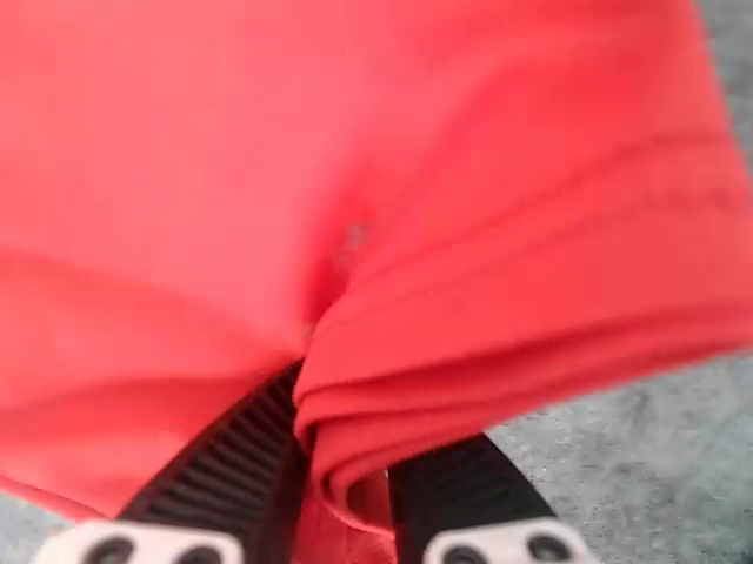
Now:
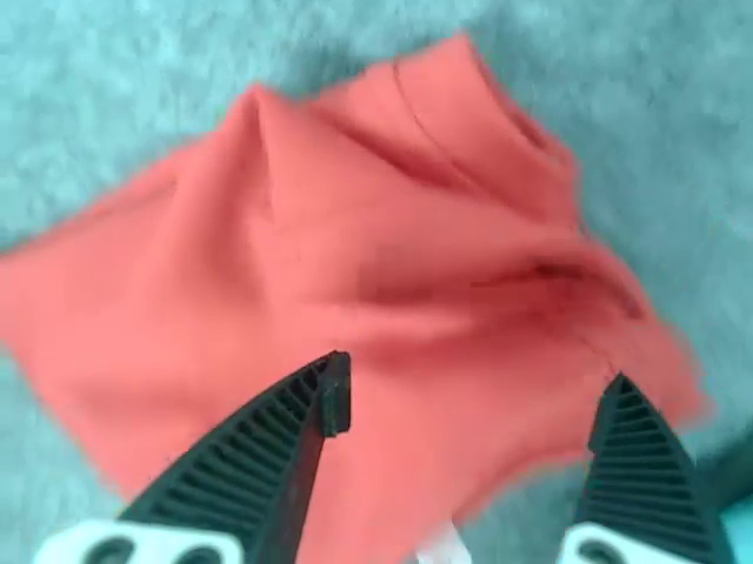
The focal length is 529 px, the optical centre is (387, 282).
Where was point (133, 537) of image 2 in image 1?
on the gripper
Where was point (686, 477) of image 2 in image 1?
on the gripper
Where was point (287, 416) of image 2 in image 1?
on the gripper
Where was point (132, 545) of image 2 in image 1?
on the gripper
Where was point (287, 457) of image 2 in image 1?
on the gripper
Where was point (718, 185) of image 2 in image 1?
out of view
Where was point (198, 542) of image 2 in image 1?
on the gripper
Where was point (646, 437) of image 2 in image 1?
on the gripper
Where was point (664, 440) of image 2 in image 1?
on the gripper
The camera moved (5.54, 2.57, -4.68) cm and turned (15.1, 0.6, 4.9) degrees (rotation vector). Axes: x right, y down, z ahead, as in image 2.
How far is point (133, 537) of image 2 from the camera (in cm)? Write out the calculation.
Match in image 1: it moves with the camera, so can't triangulate
Estimated depth ≈ 7.2 cm
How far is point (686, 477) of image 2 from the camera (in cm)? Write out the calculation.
Match in image 1: it moves with the camera, so can't triangulate
Estimated depth ≈ 8.4 cm
